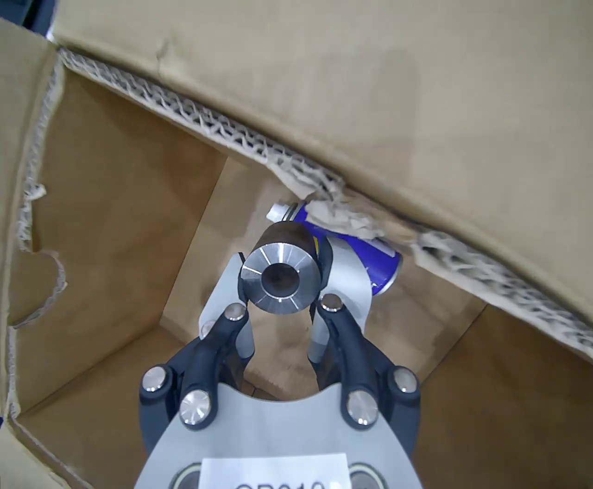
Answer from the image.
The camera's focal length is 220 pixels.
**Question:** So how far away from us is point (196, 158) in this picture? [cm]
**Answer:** Approx. 18.3 centimetres

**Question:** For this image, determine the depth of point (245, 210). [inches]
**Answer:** Approx. 9.1 inches

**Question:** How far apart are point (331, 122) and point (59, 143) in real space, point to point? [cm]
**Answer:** Approx. 11.9 centimetres

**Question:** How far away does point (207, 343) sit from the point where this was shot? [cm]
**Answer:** Approx. 7.4 centimetres

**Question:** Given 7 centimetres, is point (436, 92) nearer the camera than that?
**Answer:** Yep

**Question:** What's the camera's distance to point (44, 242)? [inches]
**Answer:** Approx. 4.2 inches

